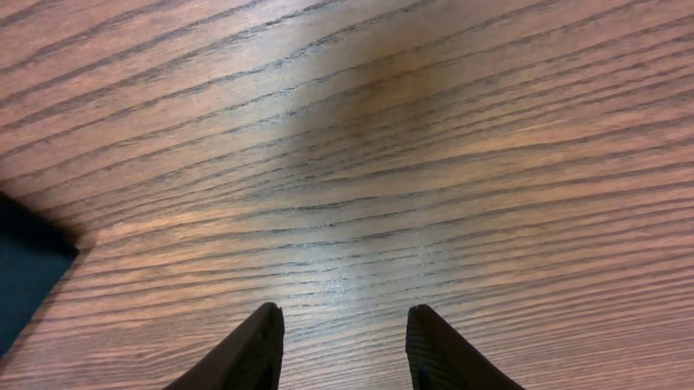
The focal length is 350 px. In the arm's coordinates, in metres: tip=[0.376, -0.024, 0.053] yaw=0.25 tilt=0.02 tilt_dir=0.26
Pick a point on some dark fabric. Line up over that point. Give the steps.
Dark fabric: at (37, 252)
Spot straight below the gripper: (341, 217)
Offset right in the image: about -0.133 m
Offset up in the image: about -0.017 m
Image right, in the arm's axes = (cos(yaw), sin(yaw)) = (cos(0.25), sin(0.25)) = (0.969, 0.247)
Image up, in the arm's axes = (-sin(yaw), cos(yaw)) = (-0.247, 0.969)
Move = offset right * image right + offset up * image up = -0.133 * (0.969, 0.247) + (-0.017) * (-0.247, 0.969) = (-0.125, -0.049) m
Target = tip + move = (0.376, -0.024) + (-0.125, -0.049) = (0.251, -0.073) m
Distance to move = sqrt((-0.125)^2 + (-0.049)^2) = 0.134 m
Lined up to begin with (within 0.02 m)? 0.134 >= 0.02, so no
